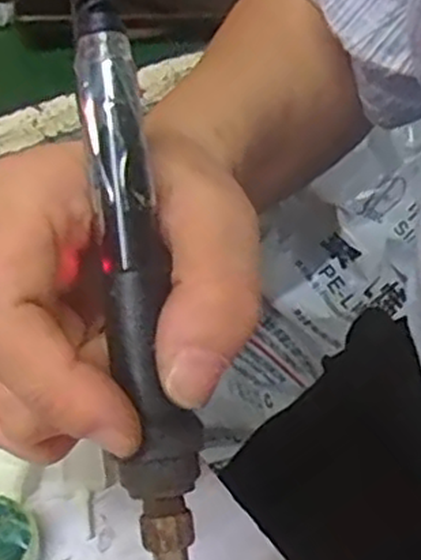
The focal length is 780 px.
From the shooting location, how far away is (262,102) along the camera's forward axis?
0.985ft

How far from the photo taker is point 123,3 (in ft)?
1.95

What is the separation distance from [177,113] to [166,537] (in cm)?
13.9

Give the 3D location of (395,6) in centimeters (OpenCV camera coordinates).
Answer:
(7.4, -11.0, 32.1)

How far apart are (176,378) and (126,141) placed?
59 millimetres

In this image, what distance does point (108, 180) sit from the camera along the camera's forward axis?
0.627ft

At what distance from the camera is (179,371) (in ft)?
0.58

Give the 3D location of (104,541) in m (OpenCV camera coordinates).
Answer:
(-0.039, 0.095, 0.278)

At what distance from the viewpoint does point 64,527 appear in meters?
0.28

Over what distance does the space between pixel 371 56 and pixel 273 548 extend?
0.657 ft

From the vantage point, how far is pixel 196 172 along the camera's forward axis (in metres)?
0.21

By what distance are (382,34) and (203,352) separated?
0.658 feet

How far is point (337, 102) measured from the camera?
14.23 inches

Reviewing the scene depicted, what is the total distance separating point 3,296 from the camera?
0.17m

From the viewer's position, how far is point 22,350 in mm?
165

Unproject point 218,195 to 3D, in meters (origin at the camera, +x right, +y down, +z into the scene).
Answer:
(0.002, -0.022, 0.200)
